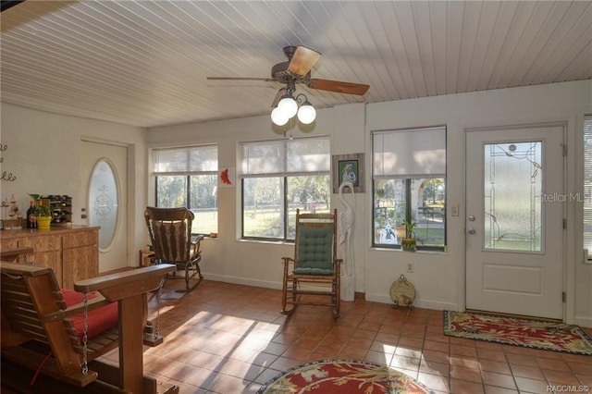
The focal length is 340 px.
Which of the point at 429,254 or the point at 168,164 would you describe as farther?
the point at 168,164

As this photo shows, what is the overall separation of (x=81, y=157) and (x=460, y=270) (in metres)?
5.33

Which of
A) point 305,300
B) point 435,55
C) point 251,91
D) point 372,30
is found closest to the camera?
point 372,30

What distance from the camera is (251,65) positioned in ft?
9.59

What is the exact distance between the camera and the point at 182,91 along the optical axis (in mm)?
3664

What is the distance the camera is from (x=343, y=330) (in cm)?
327

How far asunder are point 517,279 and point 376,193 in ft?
5.70

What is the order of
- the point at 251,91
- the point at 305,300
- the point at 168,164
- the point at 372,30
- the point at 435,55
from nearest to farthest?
1. the point at 372,30
2. the point at 435,55
3. the point at 251,91
4. the point at 305,300
5. the point at 168,164

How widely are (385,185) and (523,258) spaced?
5.35 feet

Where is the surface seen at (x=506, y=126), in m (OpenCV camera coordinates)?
(2.21, -0.74, 3.57)

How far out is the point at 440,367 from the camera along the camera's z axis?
2.57m

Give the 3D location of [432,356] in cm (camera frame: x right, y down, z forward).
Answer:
(110, 128, 274)

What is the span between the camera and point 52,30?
230 cm

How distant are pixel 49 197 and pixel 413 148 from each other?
15.0ft

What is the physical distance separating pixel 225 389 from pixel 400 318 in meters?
2.03

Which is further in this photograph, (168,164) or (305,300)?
(168,164)

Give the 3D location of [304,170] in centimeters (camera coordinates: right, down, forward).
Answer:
(12, -36, 463)

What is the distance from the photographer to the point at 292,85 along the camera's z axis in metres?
2.54

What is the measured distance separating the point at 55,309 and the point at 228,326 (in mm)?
1937

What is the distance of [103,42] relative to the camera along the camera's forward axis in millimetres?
2467

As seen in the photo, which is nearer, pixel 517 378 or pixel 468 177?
pixel 517 378

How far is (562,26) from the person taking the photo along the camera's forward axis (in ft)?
7.36

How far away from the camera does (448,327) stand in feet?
10.8
